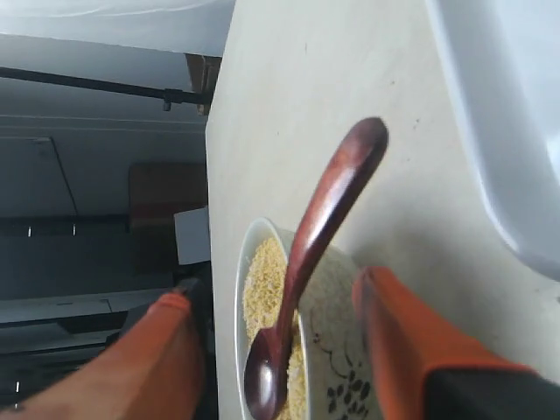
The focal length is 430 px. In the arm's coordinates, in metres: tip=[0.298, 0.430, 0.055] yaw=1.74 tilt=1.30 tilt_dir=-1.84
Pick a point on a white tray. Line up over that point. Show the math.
White tray: at (499, 45)
Where the gripper would land: (492, 303)
Gap right in the picture ≈ 0.007 m
Gap up in the picture ≈ 0.083 m
Picture right, in the arm's axes = (cos(yaw), sin(yaw)) = (cos(1.74), sin(1.74)) = (-0.168, 0.986)
Picture up, in the arm's axes = (-sin(yaw), cos(yaw)) = (-0.986, -0.168)
Move = gap right × picture right + gap up × picture up = 0.007 × (-0.168, 0.986) + 0.083 × (-0.986, -0.168) = (-0.083, -0.007) m
New position = tip + move = (0.298, 0.430) + (-0.083, -0.007) = (0.215, 0.423) m
Length of the move = √((-0.083)² + (-0.007)²) = 0.083 m
Lined up before moving (within 0.02 m)? 0.083 ≥ 0.02, so no
